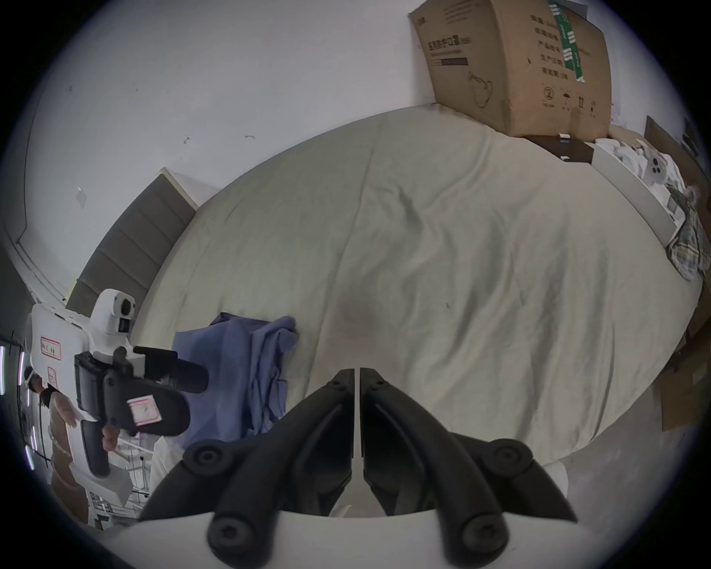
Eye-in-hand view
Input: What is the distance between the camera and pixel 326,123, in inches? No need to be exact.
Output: 32 in
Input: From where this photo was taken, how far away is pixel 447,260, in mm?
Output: 230 mm
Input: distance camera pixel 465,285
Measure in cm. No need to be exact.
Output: 21 cm
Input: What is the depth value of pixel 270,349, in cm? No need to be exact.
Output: 21 cm
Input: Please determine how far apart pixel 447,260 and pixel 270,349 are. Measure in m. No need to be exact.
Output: 0.22 m
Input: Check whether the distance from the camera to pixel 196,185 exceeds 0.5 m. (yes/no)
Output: Yes
